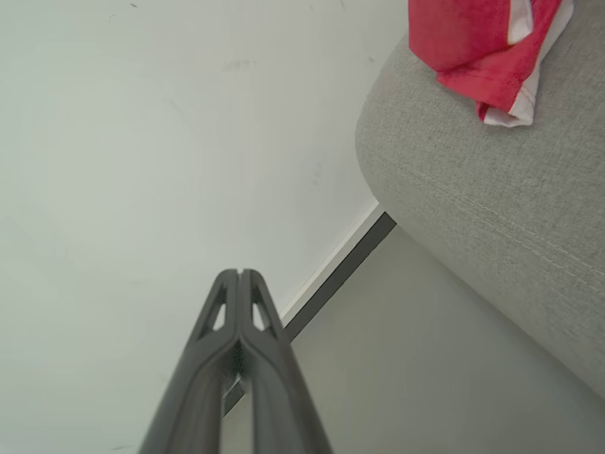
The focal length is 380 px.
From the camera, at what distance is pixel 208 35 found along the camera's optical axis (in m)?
0.559

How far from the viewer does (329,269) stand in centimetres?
79.9

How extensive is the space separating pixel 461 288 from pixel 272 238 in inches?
13.14

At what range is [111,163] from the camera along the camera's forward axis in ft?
1.934

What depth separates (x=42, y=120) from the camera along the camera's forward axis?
1.752ft

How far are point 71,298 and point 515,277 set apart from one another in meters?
0.718

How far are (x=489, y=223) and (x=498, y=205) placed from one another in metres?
0.013

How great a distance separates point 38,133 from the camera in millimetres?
539

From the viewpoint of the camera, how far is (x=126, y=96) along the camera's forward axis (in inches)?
21.96

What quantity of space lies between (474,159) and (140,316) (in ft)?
2.218

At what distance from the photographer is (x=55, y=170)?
1.860ft

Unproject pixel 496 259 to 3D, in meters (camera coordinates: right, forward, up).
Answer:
(0.121, 0.256, -0.021)

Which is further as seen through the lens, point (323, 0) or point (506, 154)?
point (323, 0)

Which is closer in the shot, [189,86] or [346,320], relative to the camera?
[189,86]

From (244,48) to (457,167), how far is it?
16.82 inches

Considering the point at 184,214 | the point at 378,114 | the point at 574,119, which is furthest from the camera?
the point at 184,214

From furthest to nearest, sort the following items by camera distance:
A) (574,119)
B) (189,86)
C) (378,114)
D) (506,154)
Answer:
1. (189,86)
2. (378,114)
3. (506,154)
4. (574,119)

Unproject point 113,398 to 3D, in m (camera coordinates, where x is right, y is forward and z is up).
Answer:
(-0.438, 0.796, -0.397)

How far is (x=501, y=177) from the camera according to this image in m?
0.245

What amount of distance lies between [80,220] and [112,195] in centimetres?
7.4

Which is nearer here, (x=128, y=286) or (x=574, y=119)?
(x=574, y=119)

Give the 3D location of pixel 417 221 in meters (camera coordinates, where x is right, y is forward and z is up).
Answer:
(0.097, 0.347, 0.004)

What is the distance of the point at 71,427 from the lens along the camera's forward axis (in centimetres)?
80.0
